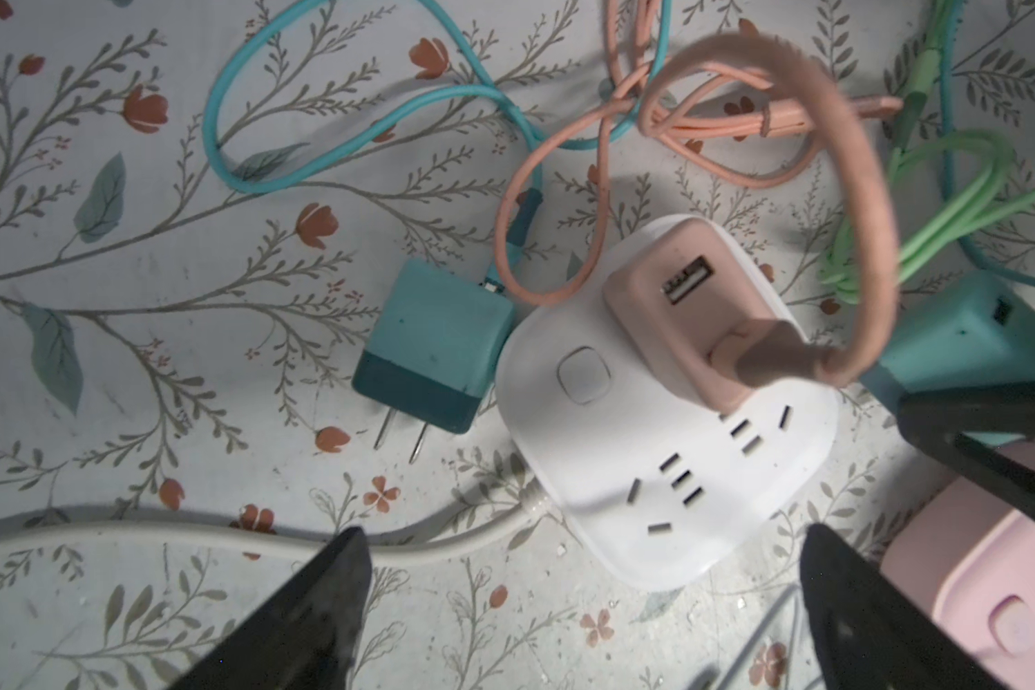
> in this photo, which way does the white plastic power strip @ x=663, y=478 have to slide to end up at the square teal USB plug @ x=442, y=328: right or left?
left
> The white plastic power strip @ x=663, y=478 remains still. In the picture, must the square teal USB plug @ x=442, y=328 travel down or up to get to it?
down
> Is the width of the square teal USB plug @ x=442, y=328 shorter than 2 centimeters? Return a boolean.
false
